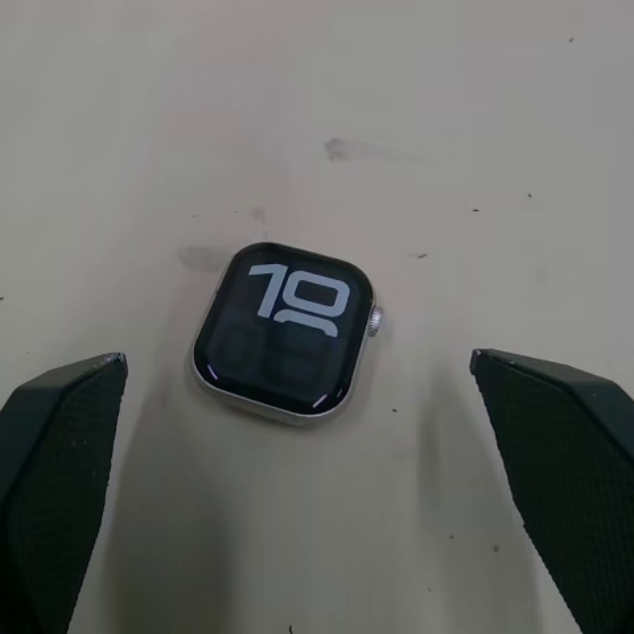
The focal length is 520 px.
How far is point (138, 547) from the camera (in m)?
0.102
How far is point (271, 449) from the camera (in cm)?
11.3
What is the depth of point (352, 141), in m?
0.161
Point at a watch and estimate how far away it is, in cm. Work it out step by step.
Position in the image: (292, 316)
Edge pixels: (254, 411), (319, 255)
Apparent size = sqrt((319 - 254)^2 + (411 - 255)^2) = 169 px
True size ≈ 4.1 cm
Distance = focal length * true size / apparent size = 520 * 4.1 / 169 = 12.6 cm
